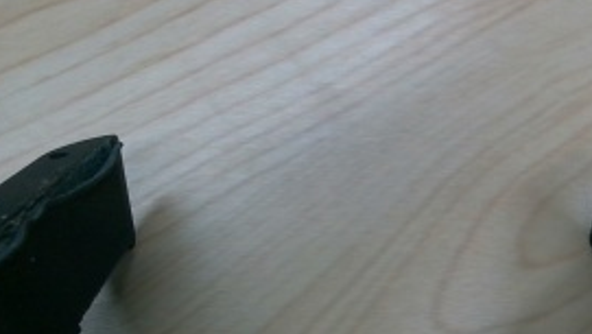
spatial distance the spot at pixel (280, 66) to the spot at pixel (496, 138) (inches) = 2.0
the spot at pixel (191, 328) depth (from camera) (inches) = 3.6
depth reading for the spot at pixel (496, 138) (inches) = 4.0
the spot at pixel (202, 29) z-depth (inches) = 4.6
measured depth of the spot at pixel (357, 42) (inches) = 4.5
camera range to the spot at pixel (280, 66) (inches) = 4.4
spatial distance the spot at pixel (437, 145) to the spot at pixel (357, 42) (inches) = 1.3
